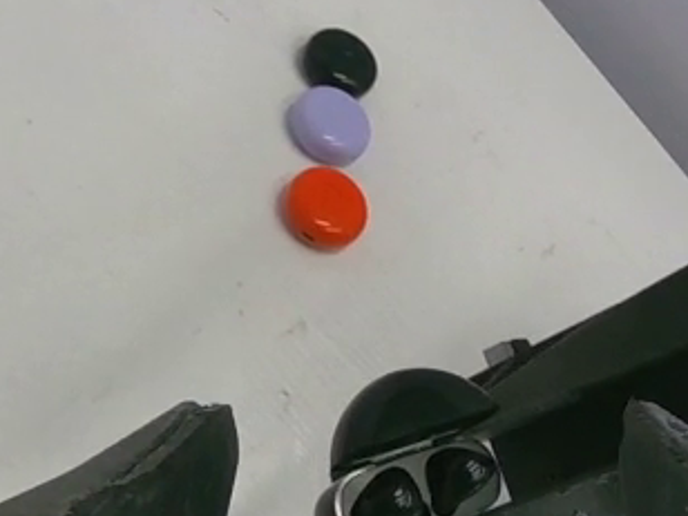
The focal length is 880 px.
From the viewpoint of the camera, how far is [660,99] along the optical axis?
0.752 meters

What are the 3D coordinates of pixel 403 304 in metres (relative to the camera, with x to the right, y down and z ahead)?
(0.035, 0.028, 0.514)

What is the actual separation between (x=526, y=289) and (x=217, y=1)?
265mm

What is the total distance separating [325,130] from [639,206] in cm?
28.4

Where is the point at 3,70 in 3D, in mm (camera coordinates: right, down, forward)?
(-171, -94, 464)

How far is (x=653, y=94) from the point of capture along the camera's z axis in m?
0.753

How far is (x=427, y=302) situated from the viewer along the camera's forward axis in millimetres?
524

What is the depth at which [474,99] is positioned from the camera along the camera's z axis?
63.2 centimetres

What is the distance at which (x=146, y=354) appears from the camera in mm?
427

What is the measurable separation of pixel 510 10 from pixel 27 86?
0.395m

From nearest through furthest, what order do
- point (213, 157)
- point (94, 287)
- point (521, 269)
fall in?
1. point (94, 287)
2. point (213, 157)
3. point (521, 269)

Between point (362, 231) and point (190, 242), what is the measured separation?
3.92 inches

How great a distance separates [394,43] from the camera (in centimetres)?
61.8

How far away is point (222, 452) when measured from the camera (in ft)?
0.486

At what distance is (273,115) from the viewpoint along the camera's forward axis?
53.5 centimetres

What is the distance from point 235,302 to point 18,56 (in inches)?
6.63

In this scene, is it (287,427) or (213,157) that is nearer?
(287,427)

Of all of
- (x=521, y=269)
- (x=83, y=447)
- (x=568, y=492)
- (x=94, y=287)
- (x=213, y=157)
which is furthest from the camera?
(x=521, y=269)

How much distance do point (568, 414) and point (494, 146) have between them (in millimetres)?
382

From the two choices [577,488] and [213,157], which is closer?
[577,488]

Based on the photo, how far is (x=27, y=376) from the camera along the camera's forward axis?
0.397 m

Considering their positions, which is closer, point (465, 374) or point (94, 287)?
point (94, 287)

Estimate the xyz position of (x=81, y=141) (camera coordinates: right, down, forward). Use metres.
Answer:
(-0.133, -0.059, 0.466)
